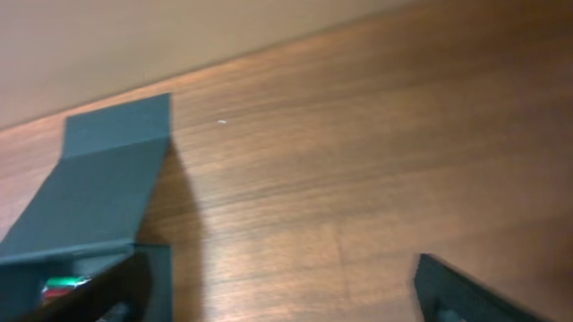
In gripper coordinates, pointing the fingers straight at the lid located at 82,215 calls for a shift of 262 mm to the left and 148 mm down.
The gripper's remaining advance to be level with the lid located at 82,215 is 235 mm.
